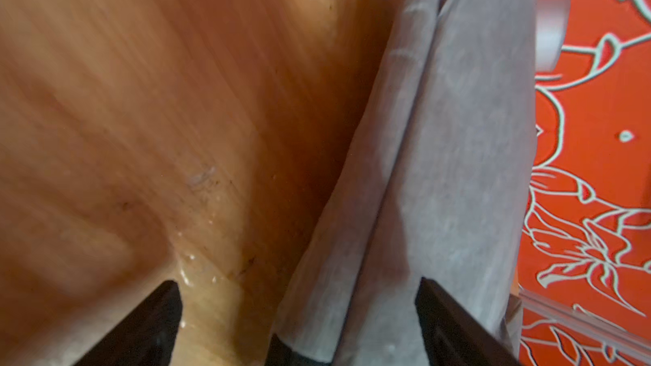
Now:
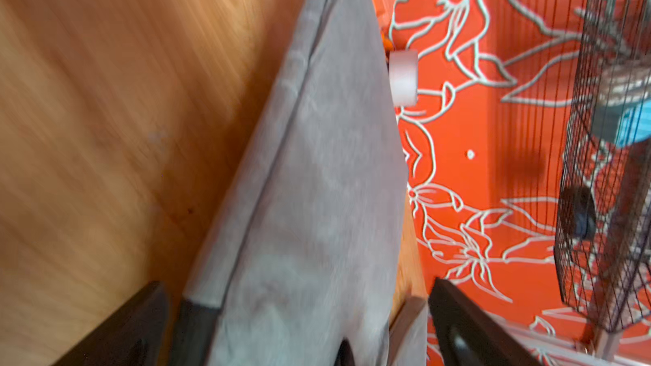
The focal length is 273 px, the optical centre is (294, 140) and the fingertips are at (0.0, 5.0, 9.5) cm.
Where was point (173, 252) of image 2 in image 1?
[233, 316]
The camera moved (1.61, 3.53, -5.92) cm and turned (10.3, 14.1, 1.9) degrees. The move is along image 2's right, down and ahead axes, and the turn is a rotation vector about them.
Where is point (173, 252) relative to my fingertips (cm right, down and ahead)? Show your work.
In image 1: (233, 316)
Lens distortion: small
With the camera's turn undone = (233, 316) rotated by (-10.3, -14.1, -1.9) degrees = (148, 423)
Parallax in y = 423 - 252 = 171 px
Pixels from centre = 423 - 140 = 283 px
Depth = (focal length · move down - pixels from centre · move ahead) / parallax = (273 · 3.53 - 283 · (-5.92)) / 171 = (963.69 - (-1675.36)) / 171 = 2639.05 / 171 = 15.4 cm
Right of the camera ≈ -6.8 cm
Down from the camera ≈ 5.9 cm
Offset = (right, down, depth) - fingertips = (-6.8, 5.9, 15.4) - (0.0, 5.0, 9.5) = (-6.8, 0.9, 5.9) cm
If I closed now, would that point be between the fingertips? no
